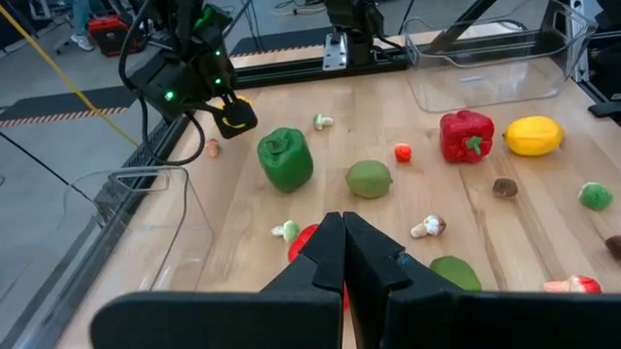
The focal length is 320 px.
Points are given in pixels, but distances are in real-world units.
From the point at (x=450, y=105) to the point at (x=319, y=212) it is 31 cm.
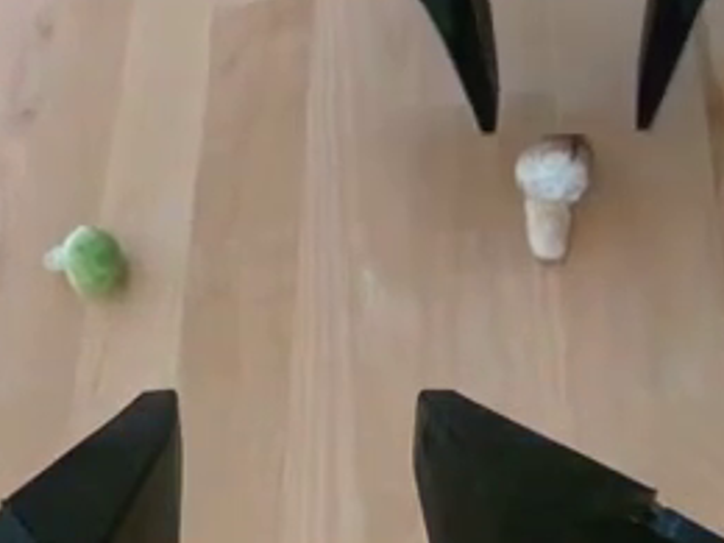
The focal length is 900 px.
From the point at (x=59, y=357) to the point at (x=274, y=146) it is 12 cm.
